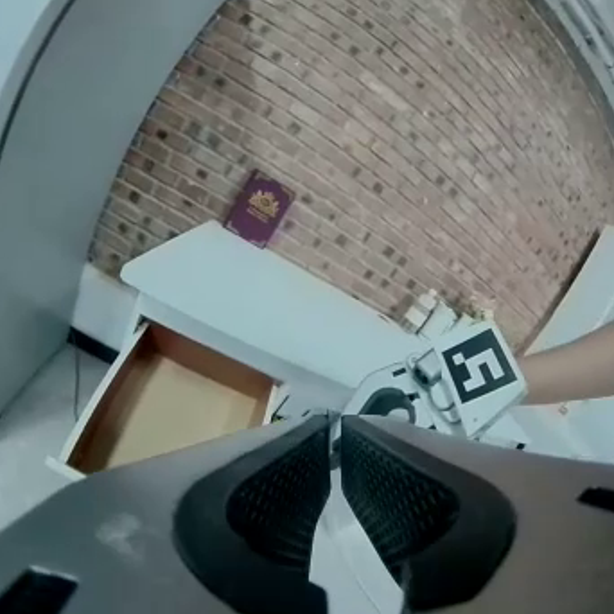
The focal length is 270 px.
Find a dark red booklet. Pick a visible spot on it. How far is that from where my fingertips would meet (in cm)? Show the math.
Where the fingertips would meet: pixel (348, 411), depth ≈ 11.0 cm
Dark red booklet: pixel (264, 200), depth ≈ 85.2 cm
Forward = object depth - fingertip depth = 85.2 - 11.0 = 74.2 cm
Right of the fingertips ≈ -22.0 cm
Down from the fingertips ≈ -33.5 cm
Distance = √(forward² + right² + down²) = √(74.2² + (-22.0)² + (-33.5)²) = 84.3 cm
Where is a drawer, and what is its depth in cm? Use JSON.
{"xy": [169, 392], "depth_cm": 48.8}
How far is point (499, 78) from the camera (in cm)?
87.4
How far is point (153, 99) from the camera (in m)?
0.696
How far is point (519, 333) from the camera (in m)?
1.419
